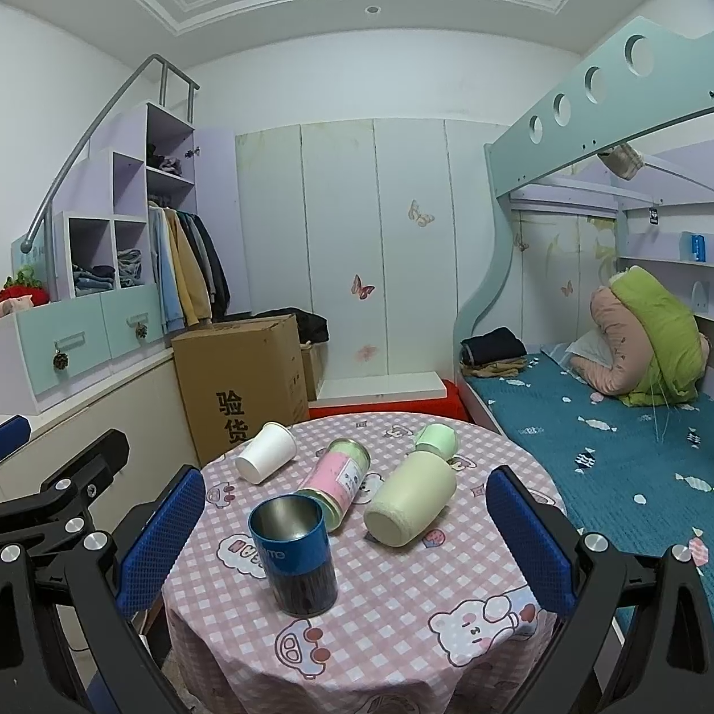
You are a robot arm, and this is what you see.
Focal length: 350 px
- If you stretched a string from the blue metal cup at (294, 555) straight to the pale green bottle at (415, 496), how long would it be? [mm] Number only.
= 158
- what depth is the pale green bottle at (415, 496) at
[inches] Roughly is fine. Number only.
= 14
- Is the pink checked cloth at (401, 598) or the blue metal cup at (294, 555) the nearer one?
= blue metal cup
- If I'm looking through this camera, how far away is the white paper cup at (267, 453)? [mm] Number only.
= 515
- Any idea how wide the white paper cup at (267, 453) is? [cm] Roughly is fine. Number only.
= 6
